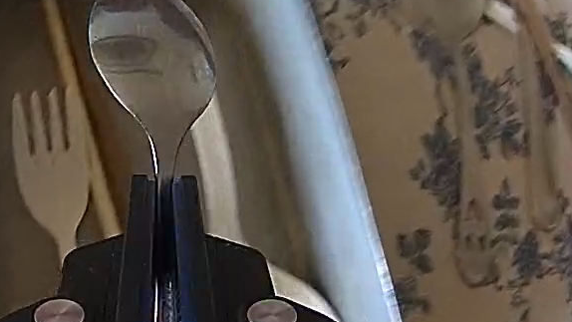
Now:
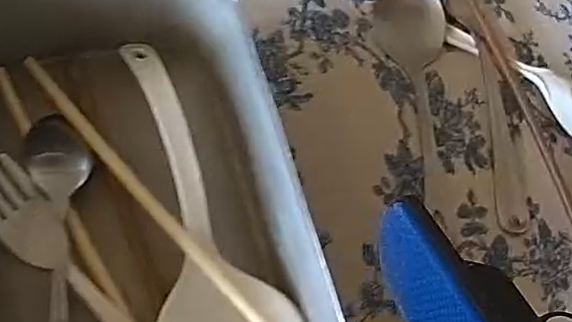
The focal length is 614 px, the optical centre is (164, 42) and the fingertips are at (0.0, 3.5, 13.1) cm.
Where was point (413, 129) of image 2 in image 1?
[451, 108]
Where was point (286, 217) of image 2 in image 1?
[331, 201]
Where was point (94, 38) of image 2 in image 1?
out of view
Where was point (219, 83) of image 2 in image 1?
[253, 41]
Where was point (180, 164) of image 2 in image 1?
[204, 133]
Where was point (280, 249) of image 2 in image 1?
[317, 239]
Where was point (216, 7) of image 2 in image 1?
out of view
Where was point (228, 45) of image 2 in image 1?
out of view
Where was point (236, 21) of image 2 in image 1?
out of view
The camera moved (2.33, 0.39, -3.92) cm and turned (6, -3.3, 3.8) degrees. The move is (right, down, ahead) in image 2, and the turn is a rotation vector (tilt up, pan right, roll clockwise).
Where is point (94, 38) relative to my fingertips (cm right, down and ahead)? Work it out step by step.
Same point in image 1: out of view, so can't triangulate
Depth by eye ≈ 27.7 cm
Right of the camera = (x - centre x) * depth / focal length = (94 - 164) * 27.7 / 614 = -3.2 cm
Down from the camera = (y - centre y) * depth / focal length = (38 - 42) * 27.7 / 614 = -0.2 cm
From the fingertips = (right, down, depth) - fingertips = (-3.2, -0.2, 27.7) - (0.0, 3.5, 13.1) = (-3.2, -3.7, 14.6) cm
Between the fingers? no
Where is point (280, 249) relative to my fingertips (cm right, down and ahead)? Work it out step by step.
Same point in image 1: (317, 239)
Lens distortion: noticeable, but triangulation still works here
With the camera's turn undone = (317, 239) rotated by (-6, 3.3, -3.8) degrees = (378, 304)
Disparity in x = 378 - 280 = 98 px
Pixels from centre = 378 - 164 = 214 px
Depth = (focal length * move right - pixels from centre * move ahead) / disparity = (614 * 2.33 - 214 * (-3.92)) / 98 = (1430.62 - (-838.88)) / 98 = 2269.5 / 98 = 23.2 cm
Right of the camera ≈ 4.6 cm
Down from the camera ≈ 8.2 cm
From the fingertips = (right, down, depth) - fingertips = (4.6, 8.2, 23.2) - (0.0, 3.5, 13.1) = (4.6, 4.7, 10.1) cm
Between the fingers? no
